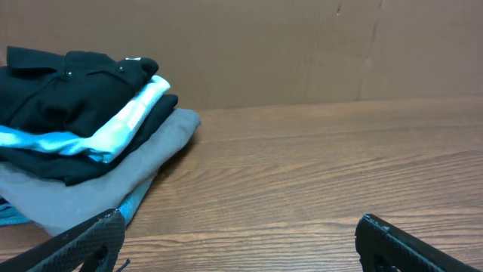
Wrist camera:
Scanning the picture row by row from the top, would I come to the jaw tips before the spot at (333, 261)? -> Yes.
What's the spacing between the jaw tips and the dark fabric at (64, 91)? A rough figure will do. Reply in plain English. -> From the end effector fingertips to the dark fabric at (64, 91) it is 30 cm.
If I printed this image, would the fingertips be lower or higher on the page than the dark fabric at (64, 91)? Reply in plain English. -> The fingertips are lower in the image.
